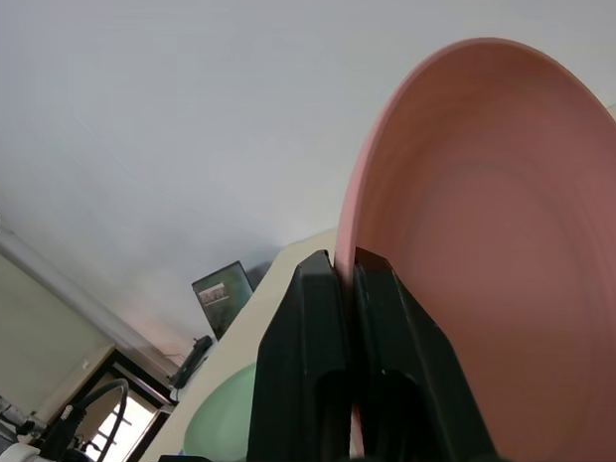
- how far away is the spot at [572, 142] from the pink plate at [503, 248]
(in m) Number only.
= 0.060
